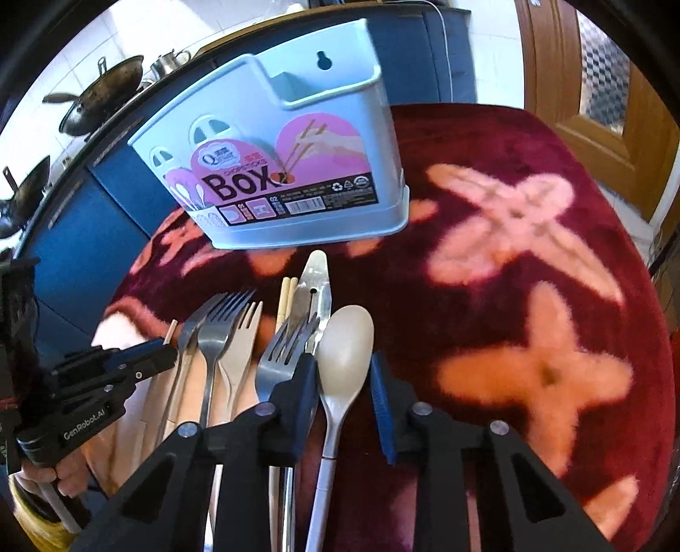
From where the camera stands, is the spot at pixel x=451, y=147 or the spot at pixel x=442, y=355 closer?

I'd say the spot at pixel x=442, y=355.

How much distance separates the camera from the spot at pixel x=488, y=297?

Approximately 122mm.

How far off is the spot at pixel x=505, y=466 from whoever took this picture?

About 48mm from the camera.

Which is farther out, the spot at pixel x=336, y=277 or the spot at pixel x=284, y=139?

the spot at pixel x=336, y=277

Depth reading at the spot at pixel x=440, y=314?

About 126mm from the camera.

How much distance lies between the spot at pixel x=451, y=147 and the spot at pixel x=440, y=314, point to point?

It's about 189mm.

